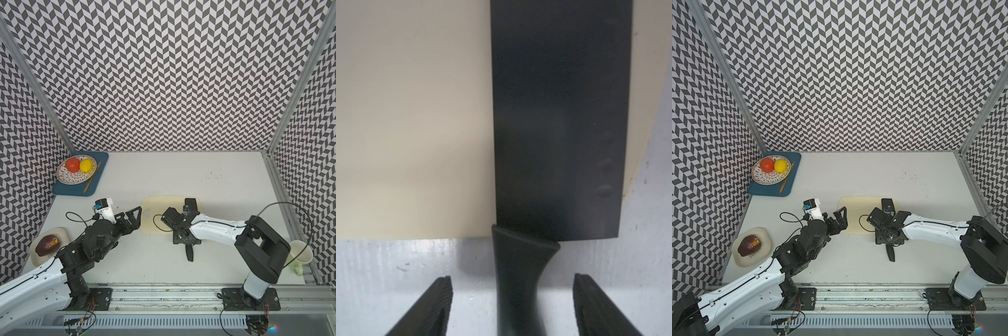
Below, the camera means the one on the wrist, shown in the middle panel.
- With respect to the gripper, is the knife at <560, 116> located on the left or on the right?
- Right
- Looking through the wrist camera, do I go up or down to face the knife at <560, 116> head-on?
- Up
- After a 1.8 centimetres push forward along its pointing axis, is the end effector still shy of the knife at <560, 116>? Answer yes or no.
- Yes
